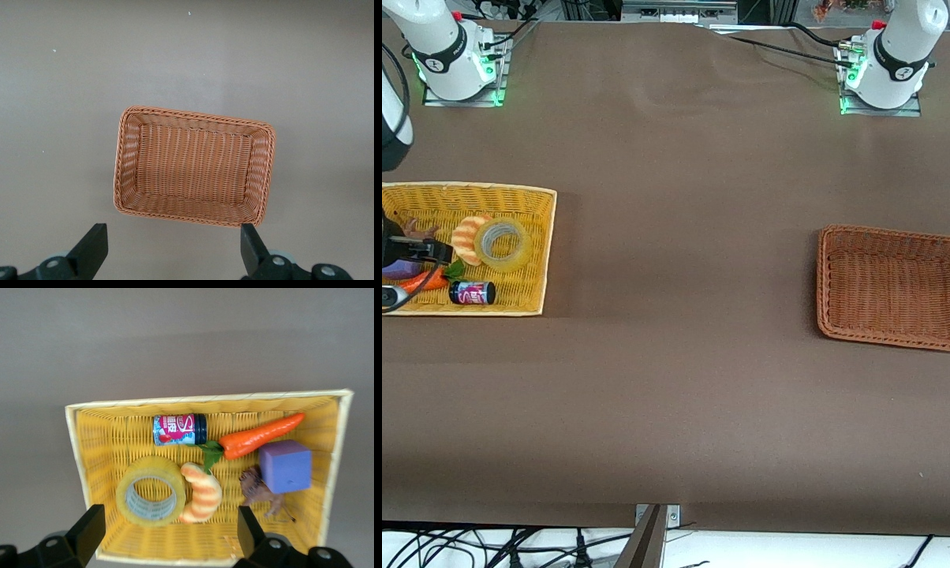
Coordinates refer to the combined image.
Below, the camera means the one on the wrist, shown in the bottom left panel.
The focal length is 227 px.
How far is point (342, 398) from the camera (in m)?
0.310
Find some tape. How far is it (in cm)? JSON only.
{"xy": [150, 490], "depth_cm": 41.5}
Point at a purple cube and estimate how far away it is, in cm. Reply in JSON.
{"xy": [283, 466], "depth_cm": 33.6}
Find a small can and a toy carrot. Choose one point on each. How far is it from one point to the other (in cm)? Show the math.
Small can: at (179, 430), depth ≈ 32.9 cm
Toy carrot: at (257, 439), depth ≈ 35.2 cm
Gap in the image plane ≈ 12.1 cm
Depth gap = 35.2 - 32.9 = 2.3 cm
Straight-line distance = √(gap in the image plane² + depth gap²) = √(12.1² + 2.3²) = 12.3 cm
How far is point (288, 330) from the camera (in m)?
0.339
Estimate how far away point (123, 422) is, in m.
0.371
